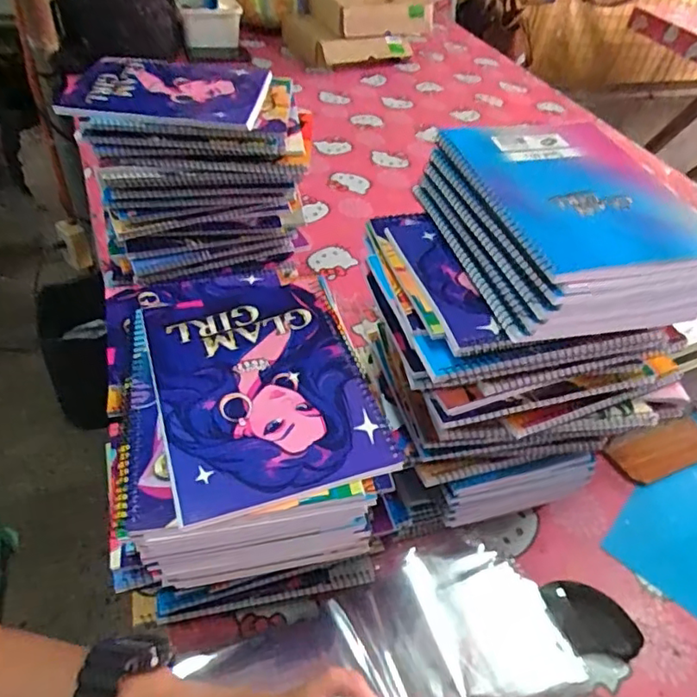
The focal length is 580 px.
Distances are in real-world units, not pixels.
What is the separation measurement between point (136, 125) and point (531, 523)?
1.939 ft

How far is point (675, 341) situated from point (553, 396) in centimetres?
11.8

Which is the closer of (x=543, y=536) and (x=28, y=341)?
(x=543, y=536)

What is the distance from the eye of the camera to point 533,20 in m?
2.400

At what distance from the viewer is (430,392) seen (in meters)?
0.464

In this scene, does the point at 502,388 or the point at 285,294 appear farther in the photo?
the point at 285,294

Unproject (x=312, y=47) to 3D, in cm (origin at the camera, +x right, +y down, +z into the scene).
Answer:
(-9.5, -79.6, 153.5)

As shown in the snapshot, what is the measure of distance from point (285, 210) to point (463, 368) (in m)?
0.384

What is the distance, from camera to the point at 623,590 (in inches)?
23.47

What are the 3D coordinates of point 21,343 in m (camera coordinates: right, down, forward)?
(-1.003, -0.015, 1.785)

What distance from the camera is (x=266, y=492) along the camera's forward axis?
1.206ft

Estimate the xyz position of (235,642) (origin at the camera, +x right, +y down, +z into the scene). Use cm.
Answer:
(-10.3, 26.7, 52.8)

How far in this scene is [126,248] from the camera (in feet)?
2.169

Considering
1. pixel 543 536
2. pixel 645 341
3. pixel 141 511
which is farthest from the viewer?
pixel 543 536

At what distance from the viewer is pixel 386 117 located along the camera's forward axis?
137.2 cm

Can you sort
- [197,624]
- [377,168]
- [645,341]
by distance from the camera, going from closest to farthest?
[645,341]
[197,624]
[377,168]

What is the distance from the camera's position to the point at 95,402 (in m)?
1.687

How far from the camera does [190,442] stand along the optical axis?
0.389 metres

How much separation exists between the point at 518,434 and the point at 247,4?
1.672m

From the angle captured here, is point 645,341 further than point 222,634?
No

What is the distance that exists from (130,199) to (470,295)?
1.343 ft

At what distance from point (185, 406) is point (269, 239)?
348mm

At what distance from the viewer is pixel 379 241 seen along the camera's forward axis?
1.601 ft
